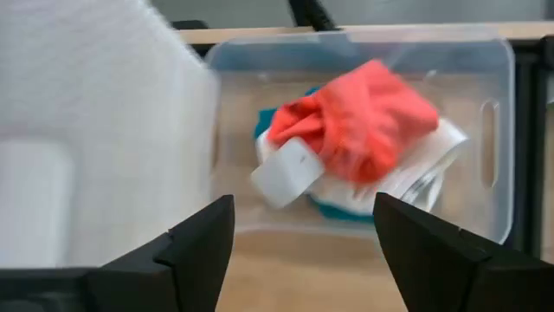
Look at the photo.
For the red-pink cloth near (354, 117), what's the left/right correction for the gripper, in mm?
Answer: Approximately 36 mm right.
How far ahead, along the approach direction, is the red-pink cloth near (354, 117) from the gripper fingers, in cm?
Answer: 8.4 cm forward.
